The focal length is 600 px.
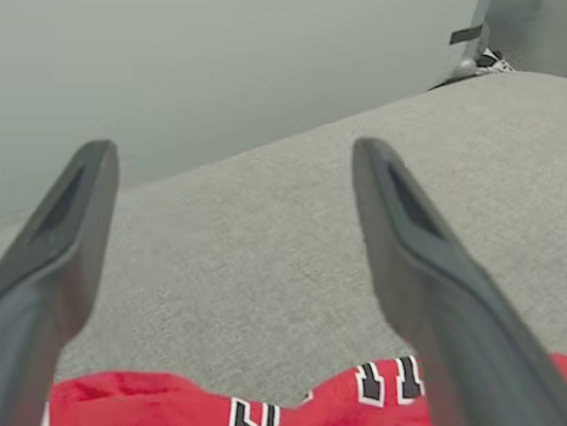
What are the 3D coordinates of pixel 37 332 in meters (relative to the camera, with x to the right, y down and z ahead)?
(-0.030, 0.015, 0.072)

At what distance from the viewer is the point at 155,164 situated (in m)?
0.666

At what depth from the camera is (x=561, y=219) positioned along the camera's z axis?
17.66 inches

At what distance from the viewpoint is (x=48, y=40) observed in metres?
0.510

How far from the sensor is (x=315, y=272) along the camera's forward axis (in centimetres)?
36.8

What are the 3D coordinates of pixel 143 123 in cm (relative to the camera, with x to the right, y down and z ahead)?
(-15.1, -9.5, 62.4)

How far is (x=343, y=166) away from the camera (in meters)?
0.464

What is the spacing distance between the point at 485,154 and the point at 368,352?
0.825 feet

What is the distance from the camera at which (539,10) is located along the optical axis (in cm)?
198.6

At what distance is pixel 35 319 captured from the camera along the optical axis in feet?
0.239

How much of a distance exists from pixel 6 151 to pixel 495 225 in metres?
0.441

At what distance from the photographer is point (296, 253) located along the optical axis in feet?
1.243

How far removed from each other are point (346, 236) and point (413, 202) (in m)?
0.307

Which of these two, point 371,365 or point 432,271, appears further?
point 371,365

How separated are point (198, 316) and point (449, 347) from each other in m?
0.264

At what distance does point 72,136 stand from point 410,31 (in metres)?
0.437

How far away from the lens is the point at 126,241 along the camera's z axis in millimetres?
370

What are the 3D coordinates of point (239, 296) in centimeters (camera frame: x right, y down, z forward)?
(-2.5, 4.5, 34.3)

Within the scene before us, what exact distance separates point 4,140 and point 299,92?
343mm
